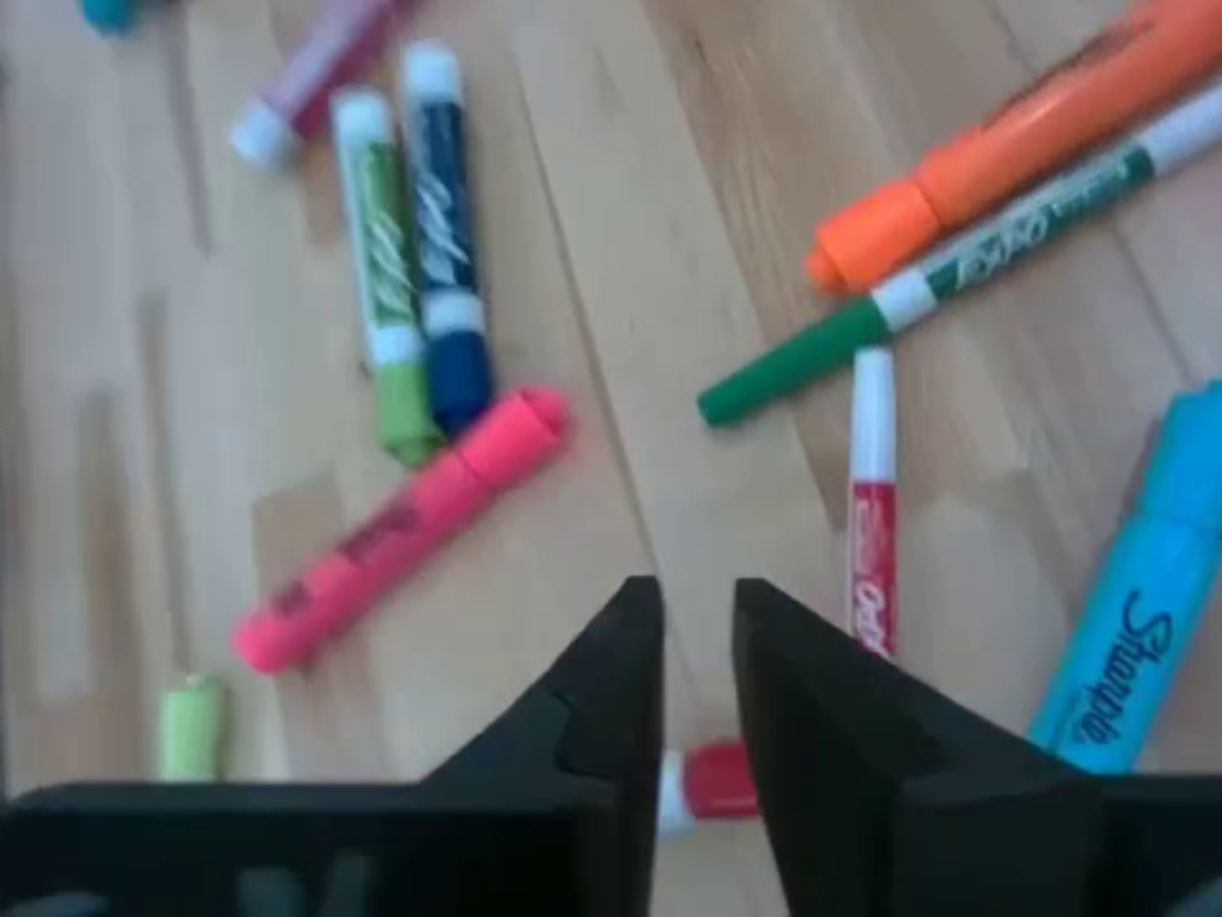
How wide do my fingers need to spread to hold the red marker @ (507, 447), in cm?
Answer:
1.8 centimeters
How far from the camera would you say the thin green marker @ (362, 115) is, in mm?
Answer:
255 millimeters
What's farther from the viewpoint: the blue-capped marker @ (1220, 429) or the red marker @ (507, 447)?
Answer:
the red marker
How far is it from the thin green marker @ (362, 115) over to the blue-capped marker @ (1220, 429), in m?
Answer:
0.240 meters
